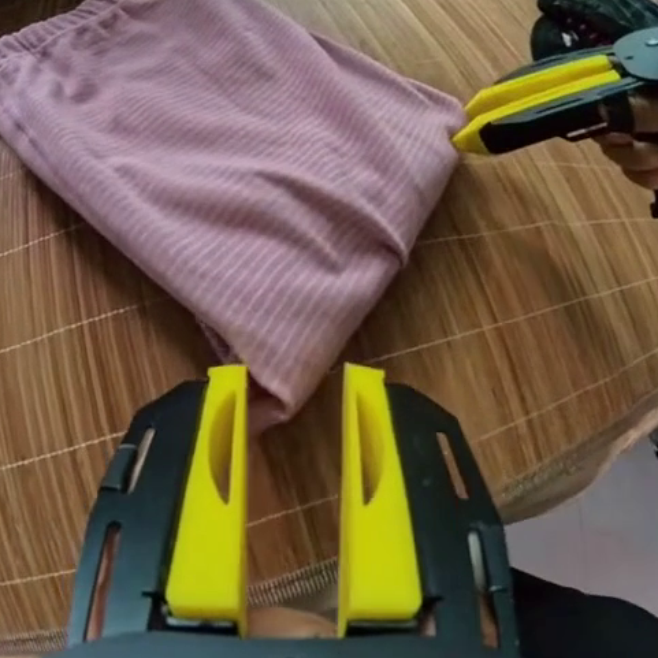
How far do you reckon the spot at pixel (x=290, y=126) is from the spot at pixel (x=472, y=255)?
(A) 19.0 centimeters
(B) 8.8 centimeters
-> A
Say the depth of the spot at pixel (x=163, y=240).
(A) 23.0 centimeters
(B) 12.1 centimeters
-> A
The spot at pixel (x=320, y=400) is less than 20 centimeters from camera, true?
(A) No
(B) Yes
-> A
